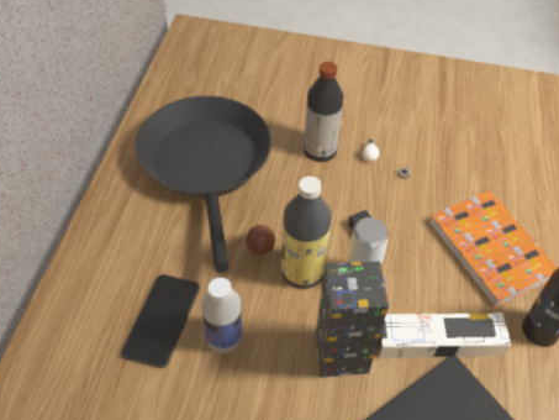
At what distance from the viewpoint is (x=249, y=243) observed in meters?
1.074

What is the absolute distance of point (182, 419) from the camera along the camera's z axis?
3.071 feet

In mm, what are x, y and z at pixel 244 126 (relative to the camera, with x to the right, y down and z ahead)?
(-65, -159, 1266)

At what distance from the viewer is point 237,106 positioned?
1.264 m

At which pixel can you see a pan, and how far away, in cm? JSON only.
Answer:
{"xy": [205, 153], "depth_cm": 123.4}

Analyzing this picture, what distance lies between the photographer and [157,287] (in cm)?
105.4

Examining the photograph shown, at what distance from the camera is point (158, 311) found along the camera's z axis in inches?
40.47

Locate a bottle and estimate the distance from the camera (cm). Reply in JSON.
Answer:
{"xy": [323, 115], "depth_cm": 113.7}

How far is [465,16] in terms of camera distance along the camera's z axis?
8.312 feet

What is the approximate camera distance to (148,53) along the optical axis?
57.24 inches

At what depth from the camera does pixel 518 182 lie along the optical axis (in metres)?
1.214

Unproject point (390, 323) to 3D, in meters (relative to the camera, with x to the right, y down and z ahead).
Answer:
(0.166, 0.169, 0.987)

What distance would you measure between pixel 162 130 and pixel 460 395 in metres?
0.706
